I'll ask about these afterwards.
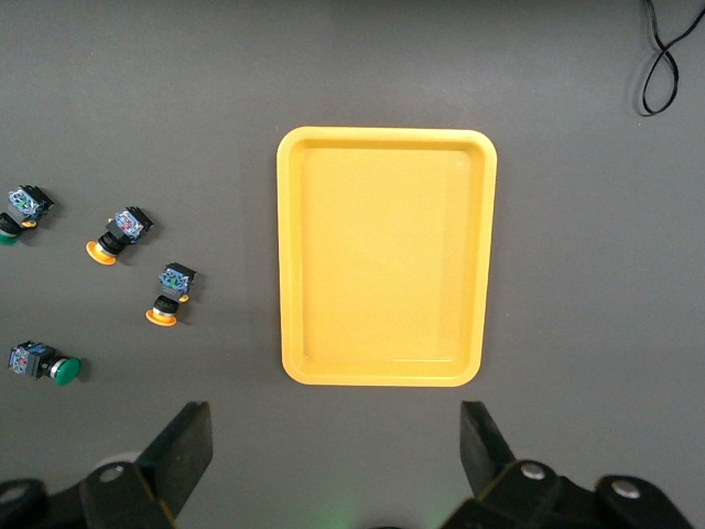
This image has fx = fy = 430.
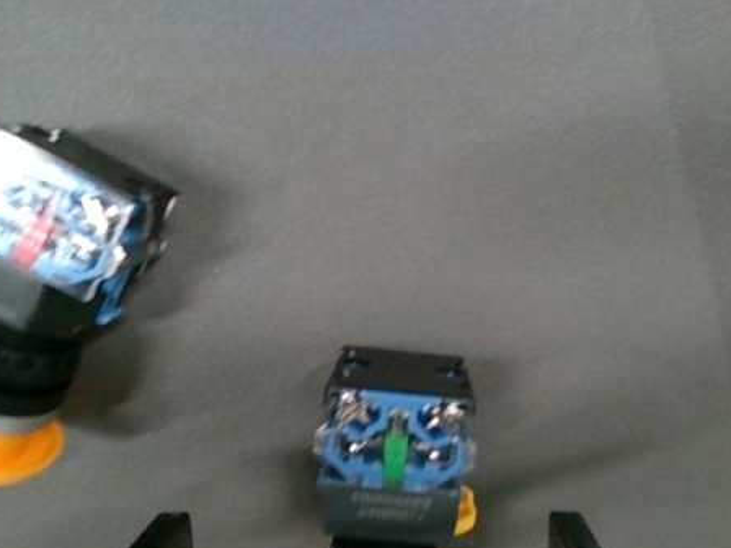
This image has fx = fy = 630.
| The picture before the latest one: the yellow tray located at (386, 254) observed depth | 56.2cm |
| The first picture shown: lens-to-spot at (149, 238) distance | 56.8cm |
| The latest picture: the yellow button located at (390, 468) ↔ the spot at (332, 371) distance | 3.3cm |
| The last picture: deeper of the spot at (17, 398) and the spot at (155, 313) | the spot at (155, 313) |
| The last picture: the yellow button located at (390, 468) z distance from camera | 14.8cm |
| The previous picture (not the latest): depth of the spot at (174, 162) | 54.5cm |
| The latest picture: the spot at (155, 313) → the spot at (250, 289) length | 2.6cm |
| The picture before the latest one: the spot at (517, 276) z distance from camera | 56.9cm |
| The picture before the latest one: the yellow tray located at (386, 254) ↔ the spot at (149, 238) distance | 31.7cm |
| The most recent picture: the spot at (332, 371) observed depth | 16.8cm |
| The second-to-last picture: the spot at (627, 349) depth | 58.9cm |
